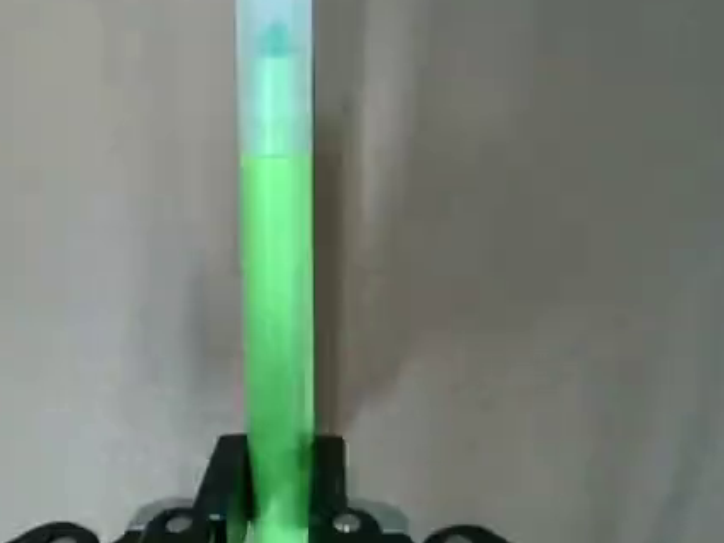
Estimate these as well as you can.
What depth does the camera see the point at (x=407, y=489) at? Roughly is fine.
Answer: 195mm.
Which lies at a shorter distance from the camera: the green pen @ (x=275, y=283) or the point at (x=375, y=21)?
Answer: The green pen @ (x=275, y=283).
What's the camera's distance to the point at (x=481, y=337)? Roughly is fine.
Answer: 186mm.
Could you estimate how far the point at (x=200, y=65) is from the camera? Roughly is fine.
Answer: 176mm.
